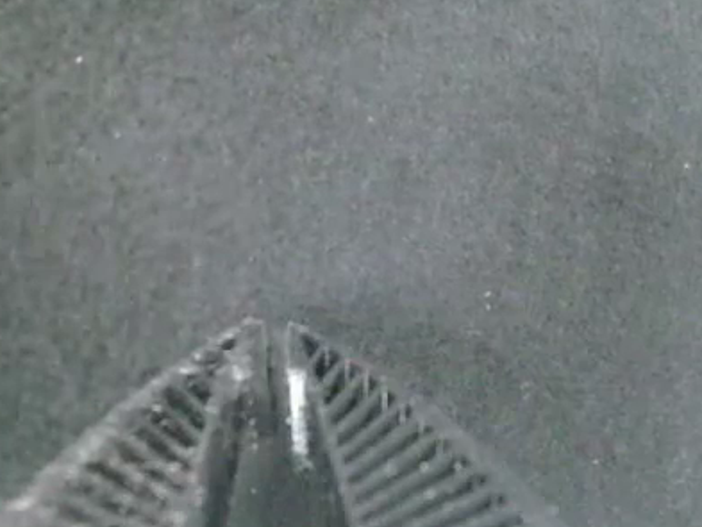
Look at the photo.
<question>If I'm looking through this camera, how far away is the spot at column 95, row 506? A rough figure will do.</question>
<answer>9 cm</answer>
<question>Work out which of the spot at column 672, row 481 and the spot at column 72, row 18 is closer to the camera.</question>
<answer>the spot at column 72, row 18</answer>
<question>how about the spot at column 452, row 456, is it farther than 5 cm from the camera
(yes/no)</question>
<answer>yes</answer>
<question>Distance between the spot at column 590, row 209 and the spot at column 170, row 152 please
A rough figure will do.</question>
<answer>10 cm</answer>
<question>the depth at the spot at column 590, row 209? A rough figure will do.</question>
<answer>19 cm</answer>
<question>Camera-to-spot at column 170, row 152 range? A rough figure will do.</question>
<answer>15 cm</answer>
